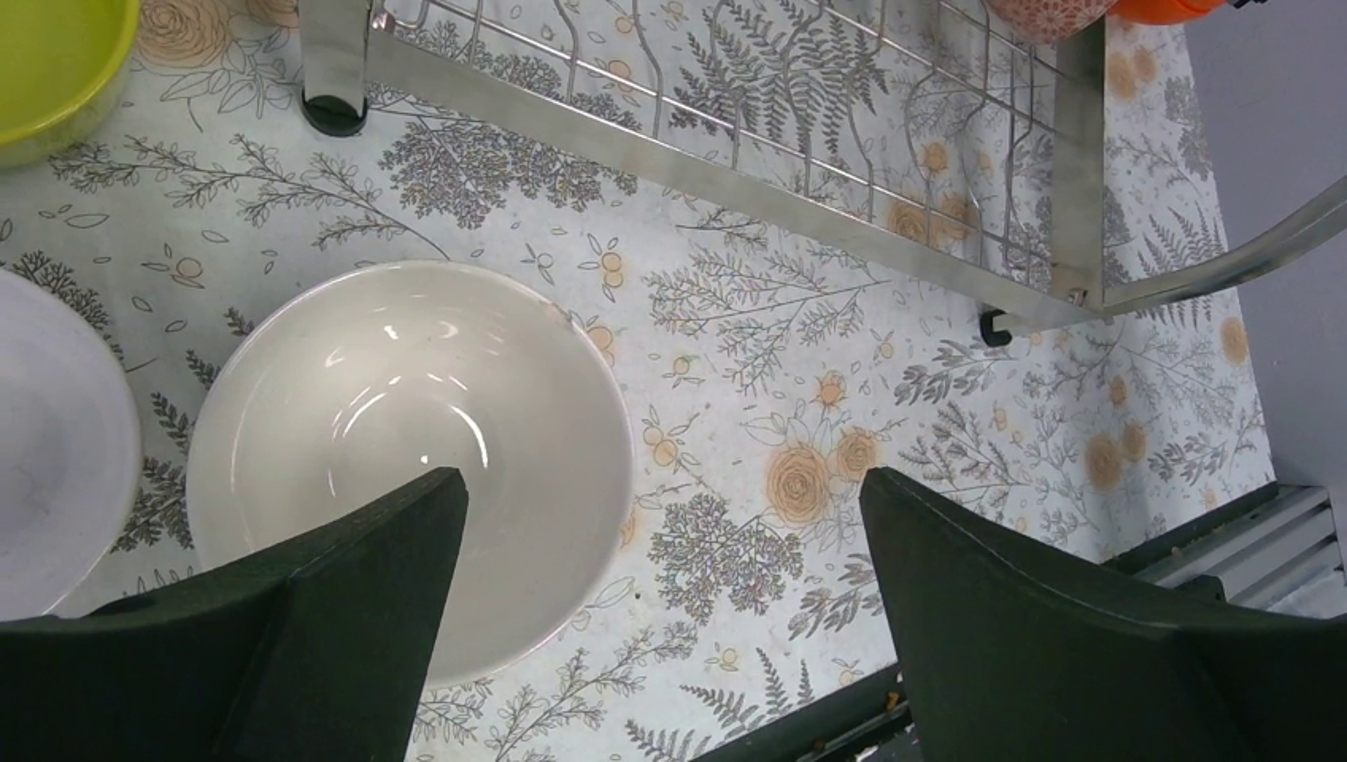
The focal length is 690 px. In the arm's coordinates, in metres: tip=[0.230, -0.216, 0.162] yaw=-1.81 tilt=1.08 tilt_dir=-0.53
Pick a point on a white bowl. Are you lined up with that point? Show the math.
White bowl: pixel (418, 369)
Going straight down, the gripper lands at: (530, 475)
Error right in the image ~ -0.036 m
Error up in the image ~ 0.039 m
Image right, in the arm's axes = (cos(yaw), sin(yaw)) = (cos(-1.81), sin(-1.81)) = (-0.237, -0.972)
Image up, in the arm's axes = (-sin(yaw), cos(yaw)) = (0.972, -0.237)
Move = error right * image right + error up * image up = -0.036 * (-0.237, -0.972) + 0.039 * (0.972, -0.237) = (0.046, 0.026) m
Goal = tip + move = (0.230, -0.216) + (0.046, 0.026) = (0.276, -0.190) m
Length of the move = sqrt(0.046**2 + 0.026**2) = 0.053 m
Lined up (within 0.02 m)? 0.053 >= 0.02, so no
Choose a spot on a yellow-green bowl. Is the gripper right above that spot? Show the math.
Yellow-green bowl: pixel (67, 38)
Going straight down, the gripper lands at: (530, 475)
Error right in the image ~ -0.149 m
Error up in the image ~ 0.142 m
Image right, in the arm's axes = (cos(yaw), sin(yaw)) = (cos(-1.81), sin(-1.81)) = (-0.237, -0.972)
Image up, in the arm's axes = (-sin(yaw), cos(yaw)) = (0.972, -0.237)
Move = error right * image right + error up * image up = -0.149 * (-0.237, -0.972) + 0.142 * (0.972, -0.237) = (0.173, 0.111) m
Goal = tip + move = (0.230, -0.216) + (0.173, 0.111) = (0.403, -0.105) m
Length of the move = sqrt(0.173**2 + 0.111**2) = 0.206 m
Lined up (within 0.02 m)? 0.206 >= 0.02, so no
